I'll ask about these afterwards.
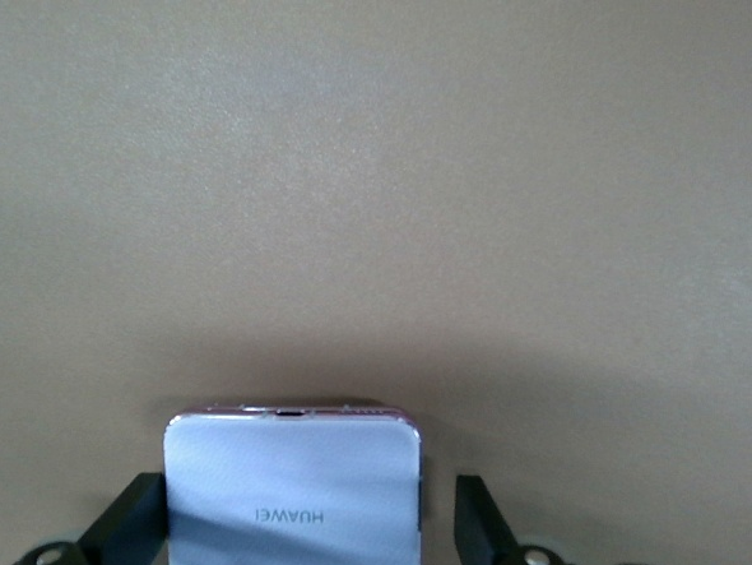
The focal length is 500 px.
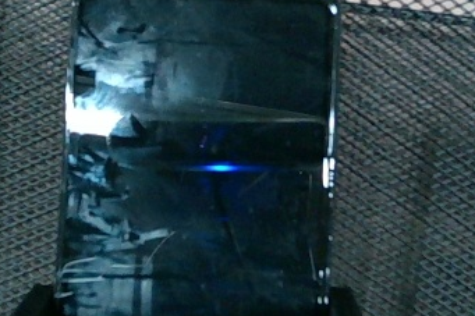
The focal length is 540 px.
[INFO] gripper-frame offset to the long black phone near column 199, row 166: right by 0.2 centimetres, up by 4.8 centimetres, back by 1.7 centimetres
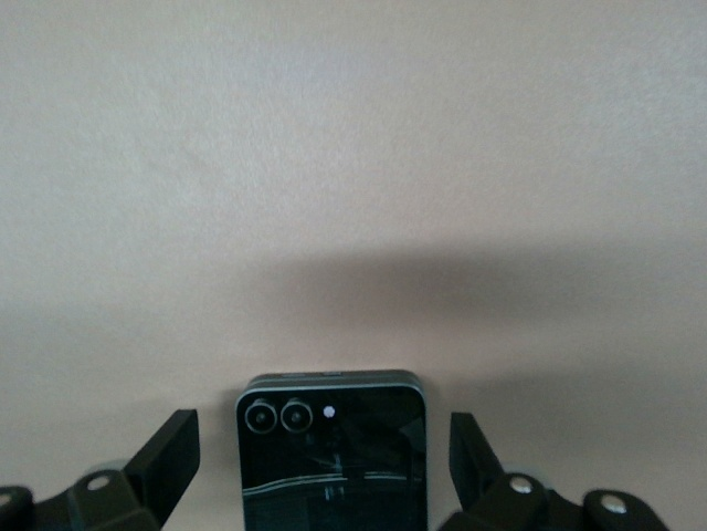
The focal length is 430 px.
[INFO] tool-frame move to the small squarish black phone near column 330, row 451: right by 0.1 centimetres, down by 0.9 centimetres, back by 0.5 centimetres
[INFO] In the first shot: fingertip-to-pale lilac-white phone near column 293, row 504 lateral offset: left by 0.4 centimetres
